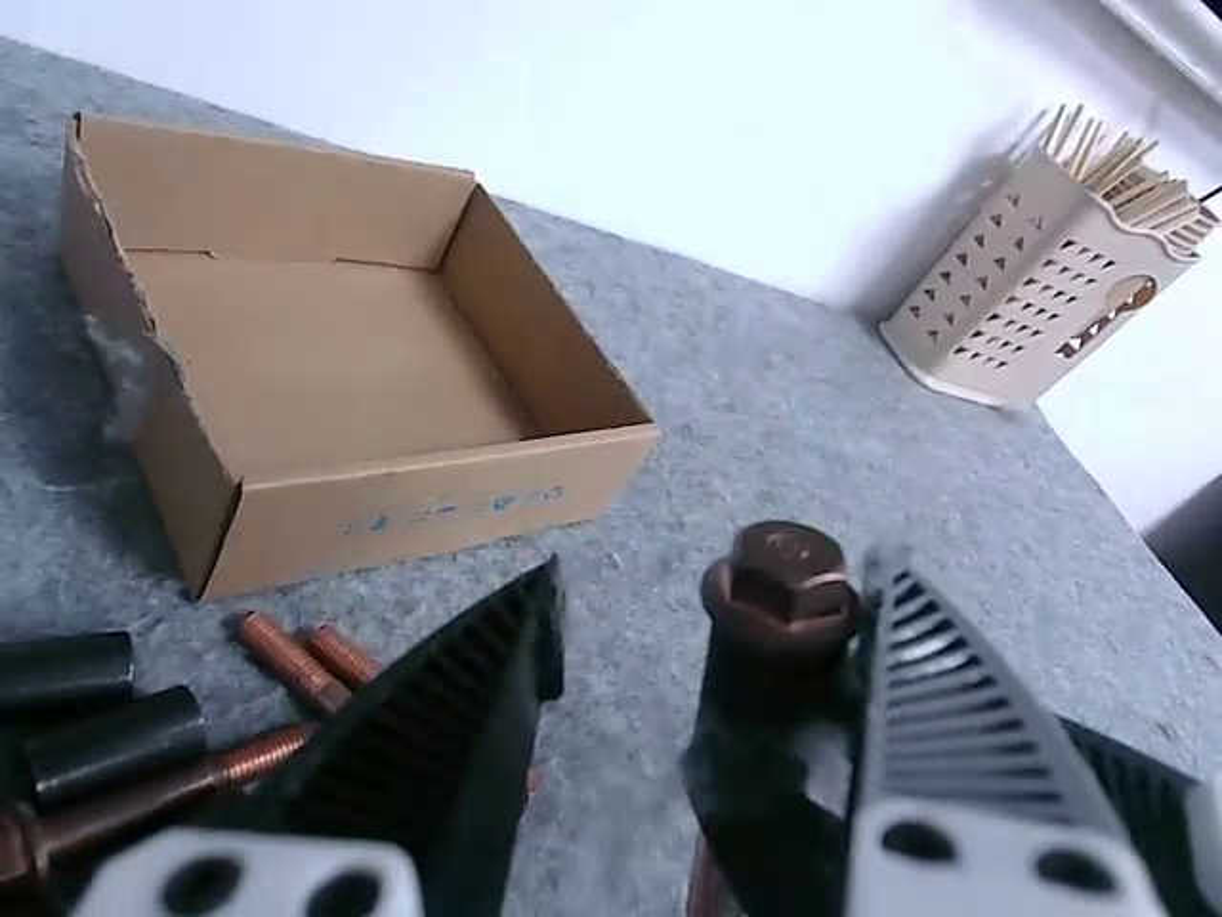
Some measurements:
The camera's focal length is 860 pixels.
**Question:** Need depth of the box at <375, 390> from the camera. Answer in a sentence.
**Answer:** The estimated depth of the box at <375, 390> from the camera is 12.7 in.

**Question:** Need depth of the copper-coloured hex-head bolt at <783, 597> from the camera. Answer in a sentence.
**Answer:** The estimated depth of the copper-coloured hex-head bolt at <783, 597> from the camera is 4.5 in.

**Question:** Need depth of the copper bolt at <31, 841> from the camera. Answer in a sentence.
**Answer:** The estimated depth of the copper bolt at <31, 841> from the camera is 6.6 in.

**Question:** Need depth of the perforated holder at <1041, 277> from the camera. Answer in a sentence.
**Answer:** The estimated depth of the perforated holder at <1041, 277> from the camera is 22.4 in.

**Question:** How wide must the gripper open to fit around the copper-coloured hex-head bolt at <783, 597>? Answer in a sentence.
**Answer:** The real width of the copper-coloured hex-head bolt at <783, 597> is roughly 0.8 in.

